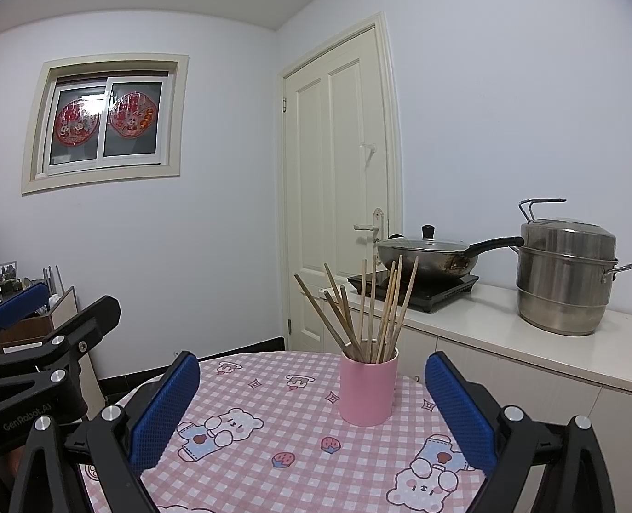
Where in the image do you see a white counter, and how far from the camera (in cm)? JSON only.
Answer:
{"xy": [520, 338], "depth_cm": 44.7}

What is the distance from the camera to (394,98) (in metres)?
1.096

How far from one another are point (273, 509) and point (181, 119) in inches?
73.85

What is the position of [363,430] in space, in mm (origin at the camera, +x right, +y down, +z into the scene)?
(68, 243, 343)

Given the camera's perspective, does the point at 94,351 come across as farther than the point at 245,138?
No

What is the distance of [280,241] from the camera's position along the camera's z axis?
1949mm

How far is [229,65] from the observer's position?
5.248 feet

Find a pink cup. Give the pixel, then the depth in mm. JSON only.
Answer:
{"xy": [369, 390], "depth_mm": 341}

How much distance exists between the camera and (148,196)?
143.3 cm

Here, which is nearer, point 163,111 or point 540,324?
point 540,324

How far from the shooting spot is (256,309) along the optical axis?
191.8 cm

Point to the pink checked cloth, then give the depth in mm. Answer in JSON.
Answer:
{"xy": [295, 471], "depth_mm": 268}

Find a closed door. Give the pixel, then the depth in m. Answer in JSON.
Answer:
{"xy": [341, 195], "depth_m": 1.452}

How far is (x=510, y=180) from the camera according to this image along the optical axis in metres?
0.773

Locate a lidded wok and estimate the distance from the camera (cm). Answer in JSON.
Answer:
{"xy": [428, 253], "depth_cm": 68.2}

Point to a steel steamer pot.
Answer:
(566,278)

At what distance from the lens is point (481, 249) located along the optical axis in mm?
584

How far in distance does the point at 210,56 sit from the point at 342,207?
142.7cm

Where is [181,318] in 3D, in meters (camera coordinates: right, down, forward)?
(-0.839, 0.376, 1.603)

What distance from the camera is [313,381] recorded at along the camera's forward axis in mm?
475

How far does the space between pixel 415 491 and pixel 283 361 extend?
38.1 cm

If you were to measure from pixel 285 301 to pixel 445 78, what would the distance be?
5.503 feet

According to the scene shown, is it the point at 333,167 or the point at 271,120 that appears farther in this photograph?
the point at 271,120
